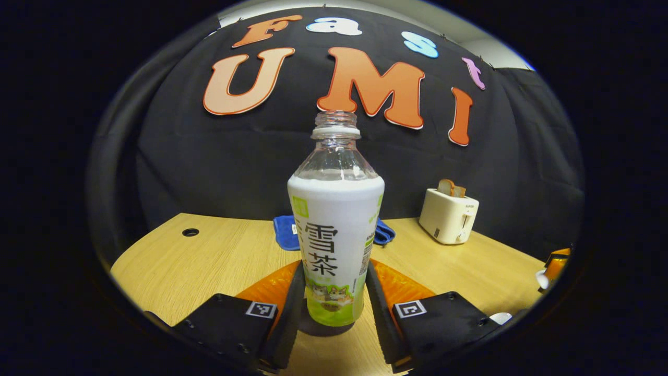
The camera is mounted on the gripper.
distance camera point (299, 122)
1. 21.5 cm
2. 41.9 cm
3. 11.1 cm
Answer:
2. 41.9 cm
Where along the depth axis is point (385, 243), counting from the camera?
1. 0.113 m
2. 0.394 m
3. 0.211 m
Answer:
2. 0.394 m
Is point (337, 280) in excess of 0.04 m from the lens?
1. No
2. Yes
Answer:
2. Yes
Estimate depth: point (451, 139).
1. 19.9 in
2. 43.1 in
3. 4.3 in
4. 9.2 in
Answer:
1. 19.9 in
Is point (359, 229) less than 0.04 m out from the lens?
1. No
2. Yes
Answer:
1. No
